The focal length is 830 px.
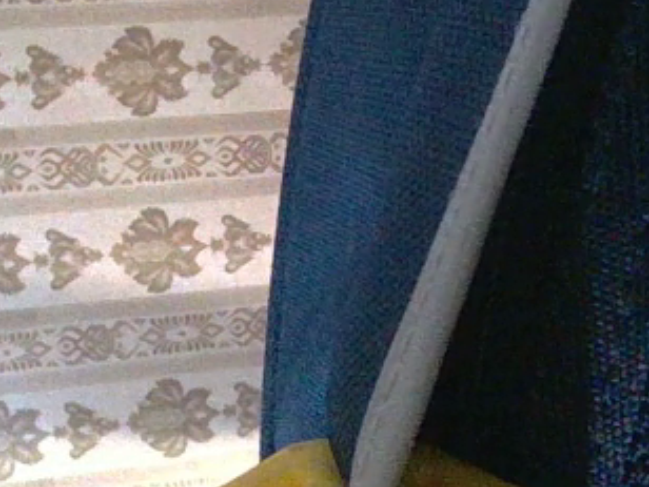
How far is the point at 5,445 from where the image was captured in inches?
26.57

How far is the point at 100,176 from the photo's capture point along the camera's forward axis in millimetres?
643

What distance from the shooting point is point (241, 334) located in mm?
689

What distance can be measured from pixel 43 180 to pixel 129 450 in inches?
9.11

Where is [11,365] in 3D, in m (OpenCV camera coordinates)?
(-0.246, 0.095, 0.663)

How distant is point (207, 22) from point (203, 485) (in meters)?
0.382

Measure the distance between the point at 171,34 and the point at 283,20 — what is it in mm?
88

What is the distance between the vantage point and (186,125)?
2.118 feet

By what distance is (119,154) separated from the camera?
642mm

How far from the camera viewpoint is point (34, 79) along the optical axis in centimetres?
61.9

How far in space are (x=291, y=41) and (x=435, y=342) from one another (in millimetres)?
596

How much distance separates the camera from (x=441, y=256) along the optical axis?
7.3 centimetres

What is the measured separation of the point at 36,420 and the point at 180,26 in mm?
333

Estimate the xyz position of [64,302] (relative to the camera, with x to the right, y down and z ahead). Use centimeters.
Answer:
(-20.5, 4.6, 65.9)

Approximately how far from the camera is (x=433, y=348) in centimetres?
7.4

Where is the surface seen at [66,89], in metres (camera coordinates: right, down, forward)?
(-0.197, -0.118, 0.625)

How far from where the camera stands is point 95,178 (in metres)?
0.643
